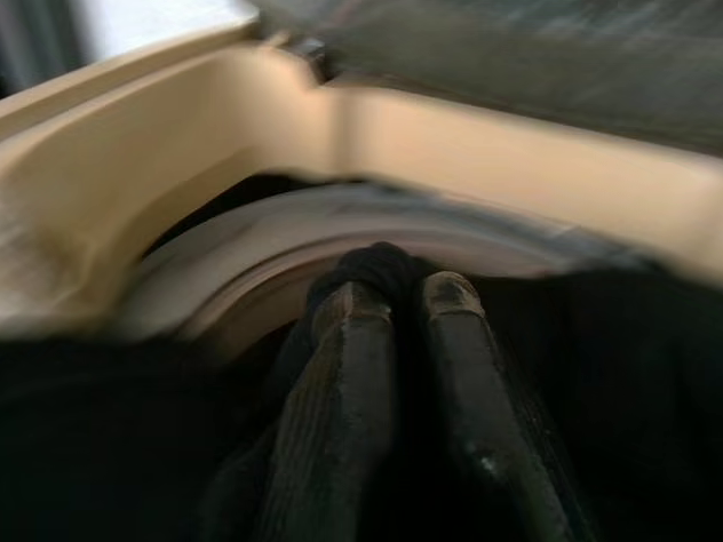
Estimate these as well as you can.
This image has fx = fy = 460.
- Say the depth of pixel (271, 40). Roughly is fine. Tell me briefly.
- That's 34 centimetres.
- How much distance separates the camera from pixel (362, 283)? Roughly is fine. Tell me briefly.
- 9 centimetres, roughly.
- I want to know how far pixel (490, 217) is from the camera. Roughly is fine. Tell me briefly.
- It's roughly 36 centimetres from the lens.
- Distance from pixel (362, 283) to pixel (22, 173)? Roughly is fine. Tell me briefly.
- I'd say 21 centimetres.
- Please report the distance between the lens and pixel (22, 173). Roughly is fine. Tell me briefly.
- Around 21 centimetres.
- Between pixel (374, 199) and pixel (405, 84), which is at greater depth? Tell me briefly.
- Pixel (374, 199) is the more distant one.
